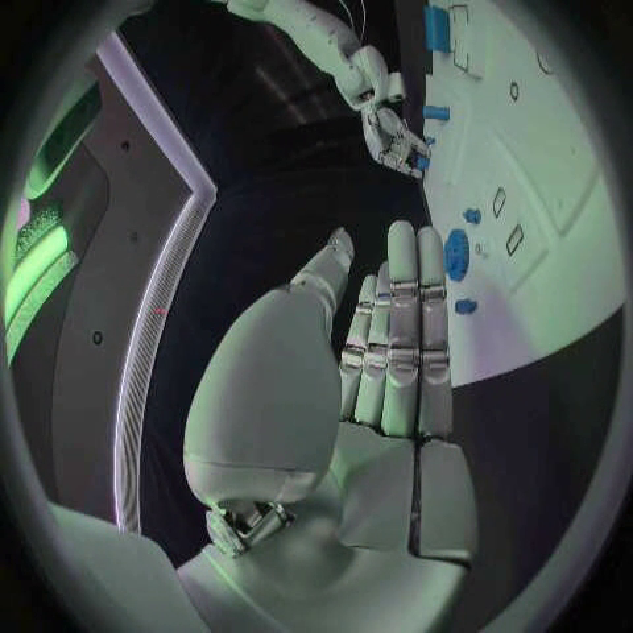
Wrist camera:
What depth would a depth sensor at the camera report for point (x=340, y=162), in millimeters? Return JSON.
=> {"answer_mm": 935}
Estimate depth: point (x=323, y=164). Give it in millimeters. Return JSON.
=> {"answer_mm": 977}
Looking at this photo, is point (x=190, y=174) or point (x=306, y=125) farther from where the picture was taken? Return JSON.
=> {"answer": "point (x=190, y=174)"}
